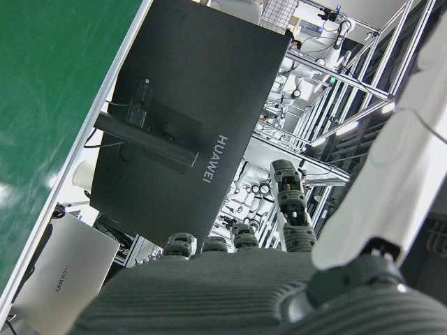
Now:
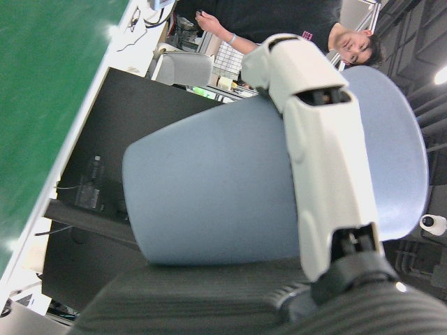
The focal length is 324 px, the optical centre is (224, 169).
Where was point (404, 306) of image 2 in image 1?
on the gripper
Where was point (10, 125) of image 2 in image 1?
out of view
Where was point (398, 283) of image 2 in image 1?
on the gripper
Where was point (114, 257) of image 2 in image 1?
[156, 176]
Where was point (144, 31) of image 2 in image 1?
out of view
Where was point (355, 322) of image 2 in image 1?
on the gripper
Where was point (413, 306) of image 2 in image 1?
on the gripper
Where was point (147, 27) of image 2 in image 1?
out of view
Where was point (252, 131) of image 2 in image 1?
out of view
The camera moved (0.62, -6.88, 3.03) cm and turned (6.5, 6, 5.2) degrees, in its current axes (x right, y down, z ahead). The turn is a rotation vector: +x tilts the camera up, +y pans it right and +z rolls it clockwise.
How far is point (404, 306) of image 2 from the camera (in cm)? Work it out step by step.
In image 1: it moves with the camera, so can't triangulate
Estimated depth ≈ 6.1 cm
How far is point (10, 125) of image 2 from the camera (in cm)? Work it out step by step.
In image 1: out of view, so can't triangulate
Estimated depth ≈ 20.2 cm
